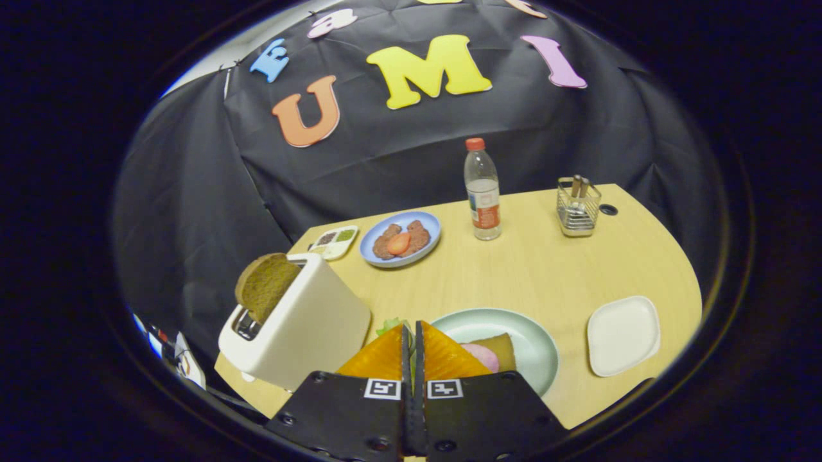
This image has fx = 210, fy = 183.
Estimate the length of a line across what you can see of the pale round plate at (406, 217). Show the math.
Physical span ≈ 21.1 cm
Edges: (361, 255), (439, 224)
Apparent span = √((439 − 361)² + (255 − 224)²) = 84 px
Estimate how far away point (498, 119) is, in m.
0.541
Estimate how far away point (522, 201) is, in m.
0.545
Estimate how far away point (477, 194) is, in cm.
37.7
